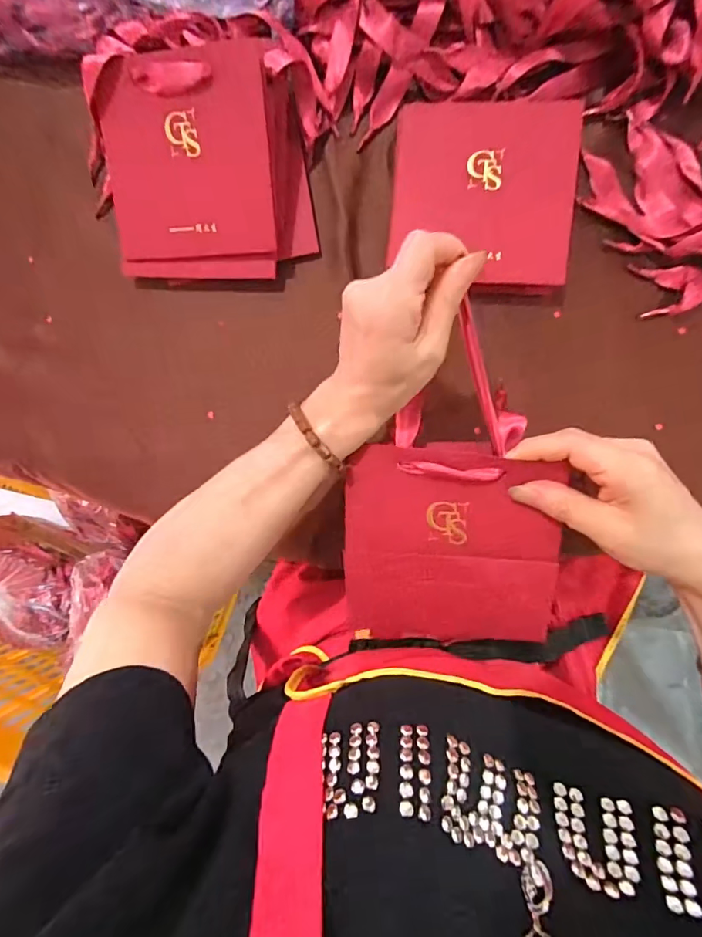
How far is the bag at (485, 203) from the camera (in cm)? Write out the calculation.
Edge pixels: (393, 193), (575, 193)
True size ≈ 15.0 cm
Apparent size = 575 - 393 = 182 px
Focal length ≈ 450 px
Depth = focal length × true size / apparent size = 450 × 15.0 / 182 = 37.1 cm
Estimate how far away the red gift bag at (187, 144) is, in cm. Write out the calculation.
Edge pixels: (207, 42), (208, 277)
True size ≈ 19.1 cm
Apparent size = √((208 - 207)² + (277 - 42)²) = 235 px
Depth = focal length × true size / apparent size = 450 × 19.1 / 235 = 36.6 cm
